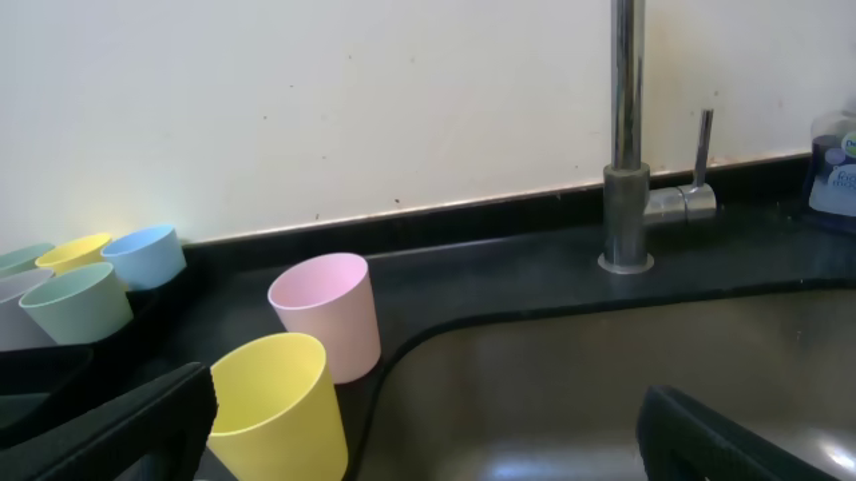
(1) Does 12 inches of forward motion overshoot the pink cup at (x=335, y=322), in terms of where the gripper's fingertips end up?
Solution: yes
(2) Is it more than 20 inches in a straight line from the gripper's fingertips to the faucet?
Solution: no
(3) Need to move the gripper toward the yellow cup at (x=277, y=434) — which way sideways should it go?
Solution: left
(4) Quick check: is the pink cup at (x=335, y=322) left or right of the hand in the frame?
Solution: left
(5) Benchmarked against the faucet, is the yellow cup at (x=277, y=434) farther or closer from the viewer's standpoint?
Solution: closer
